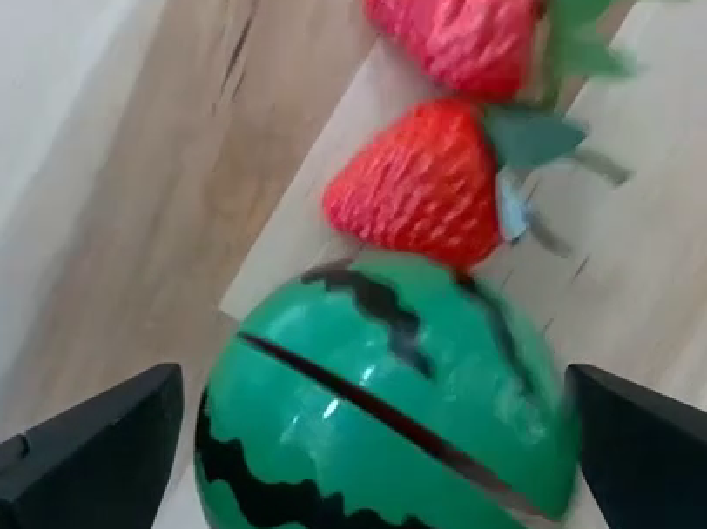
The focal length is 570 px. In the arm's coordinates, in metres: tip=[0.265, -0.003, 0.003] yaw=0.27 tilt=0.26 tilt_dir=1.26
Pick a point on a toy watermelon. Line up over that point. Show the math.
Toy watermelon: pixel (383, 421)
Where the gripper would land: (387, 394)
Gap right in the picture ≈ -0.009 m
Gap up in the picture ≈ 0.008 m, after correcting for the viewing angle (in raw pixels, the point is below the landing spot)
Picture right, in the arm's axes = (cos(yaw), sin(yaw)) = (cos(0.27), sin(0.27)) = (0.964, 0.267)
Picture up, in the arm's axes = (-sin(yaw), cos(yaw)) = (-0.267, 0.964)
Move = gap right · picture right + gap up · picture up = -0.009 · (0.964, 0.267) + 0.008 · (-0.267, 0.964) = (-0.011, 0.005) m
New position = tip + move = (0.265, -0.003) + (-0.011, 0.005) = (0.254, 0.002) m
Distance to move = √((-0.011)² + 0.005²) = 0.012 m
Already lined up (within 0.02 m)? 0.012 < 0.02, so yes
